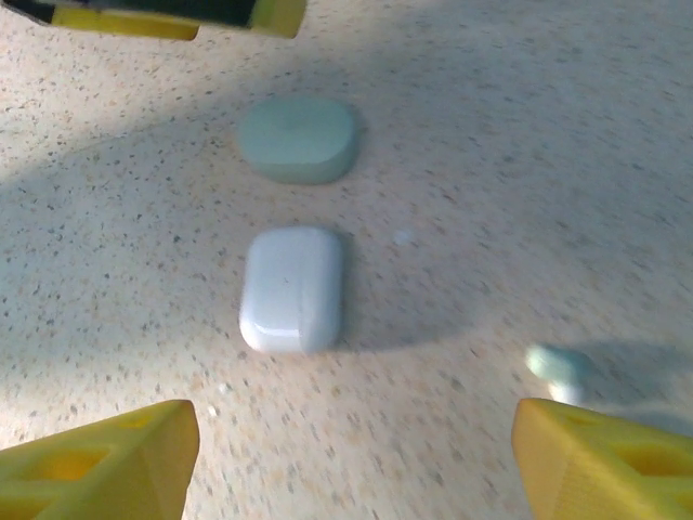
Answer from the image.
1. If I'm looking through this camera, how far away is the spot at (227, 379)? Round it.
0.19 m.
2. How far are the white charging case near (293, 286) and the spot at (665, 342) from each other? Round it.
0.16 m.
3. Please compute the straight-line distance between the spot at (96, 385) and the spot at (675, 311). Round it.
0.27 m.
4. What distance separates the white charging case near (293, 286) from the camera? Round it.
0.18 m.
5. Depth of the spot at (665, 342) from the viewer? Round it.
0.18 m.
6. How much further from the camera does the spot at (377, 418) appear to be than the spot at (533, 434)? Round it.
0.10 m.
